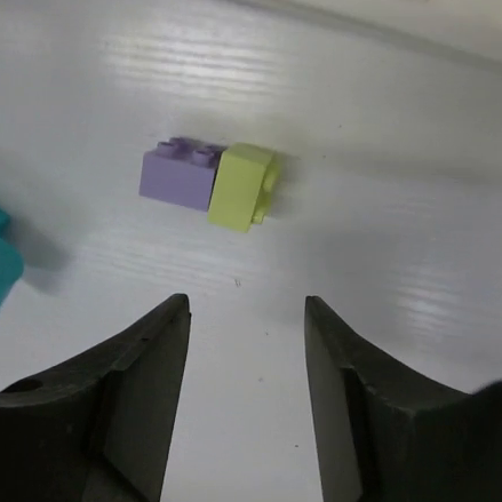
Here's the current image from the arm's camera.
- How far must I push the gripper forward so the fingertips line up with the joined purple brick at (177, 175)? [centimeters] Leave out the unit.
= 6.5
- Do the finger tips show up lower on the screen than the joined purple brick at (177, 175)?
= yes
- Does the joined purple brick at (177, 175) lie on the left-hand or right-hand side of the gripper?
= left
